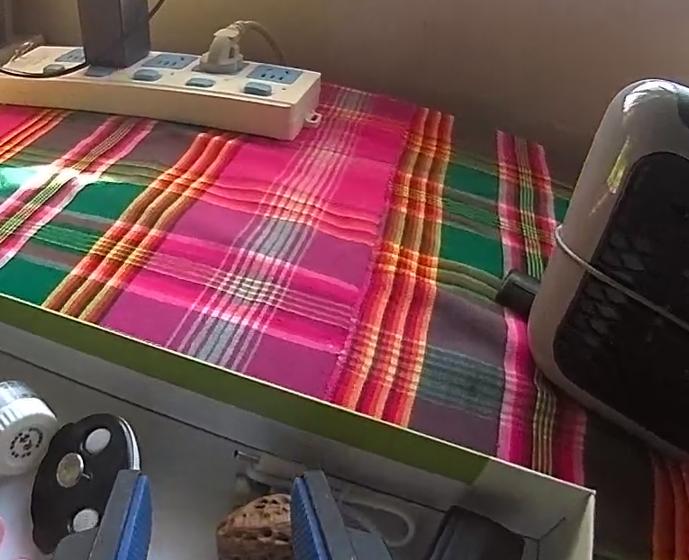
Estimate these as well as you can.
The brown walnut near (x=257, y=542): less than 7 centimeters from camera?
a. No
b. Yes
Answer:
a
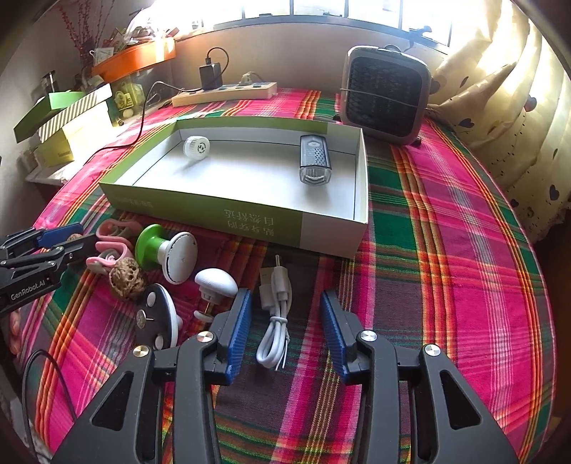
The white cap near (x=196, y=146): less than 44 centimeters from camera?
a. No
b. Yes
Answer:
b
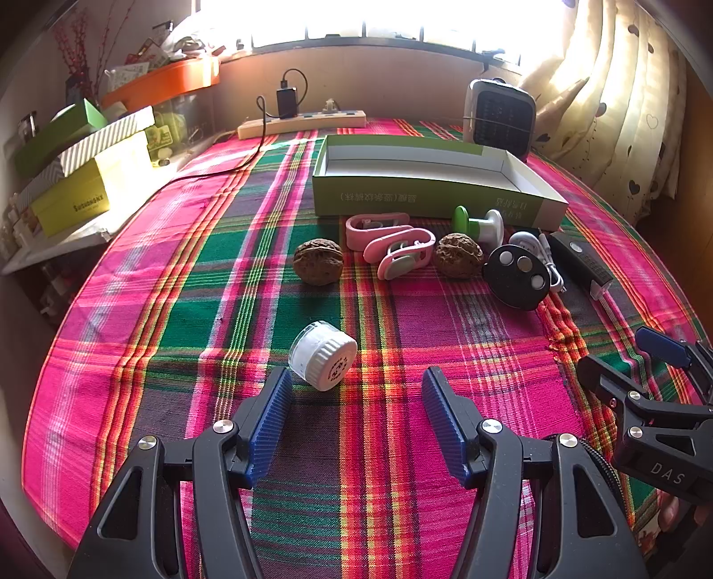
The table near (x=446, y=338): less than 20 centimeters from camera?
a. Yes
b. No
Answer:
a
